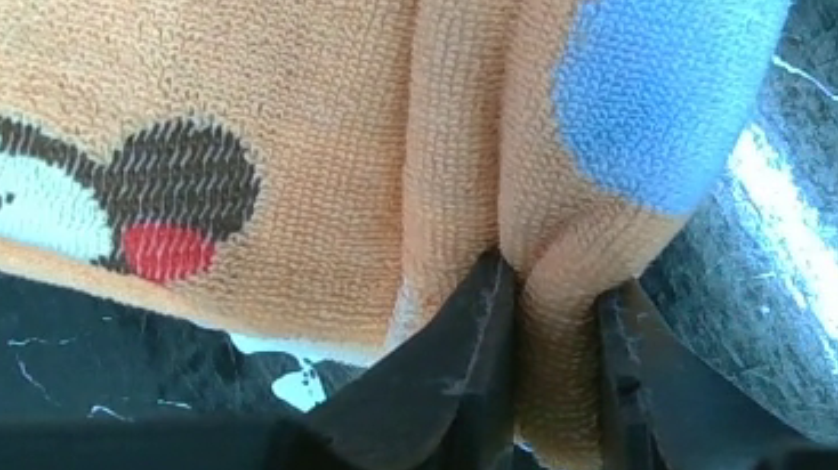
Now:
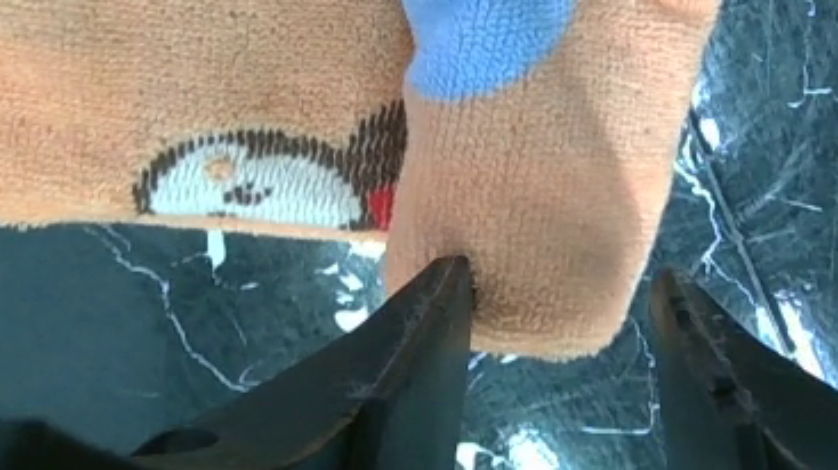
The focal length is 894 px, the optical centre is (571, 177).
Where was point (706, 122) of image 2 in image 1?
out of view
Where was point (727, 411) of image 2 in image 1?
on the gripper
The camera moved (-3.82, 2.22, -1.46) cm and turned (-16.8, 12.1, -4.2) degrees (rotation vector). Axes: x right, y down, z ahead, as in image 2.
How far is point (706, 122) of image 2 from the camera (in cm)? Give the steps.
Same point in image 1: out of view, so can't triangulate
Depth: about 19.1 cm
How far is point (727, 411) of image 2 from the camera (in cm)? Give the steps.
Same point in image 1: it moves with the camera, so can't triangulate
Depth: about 8.7 cm
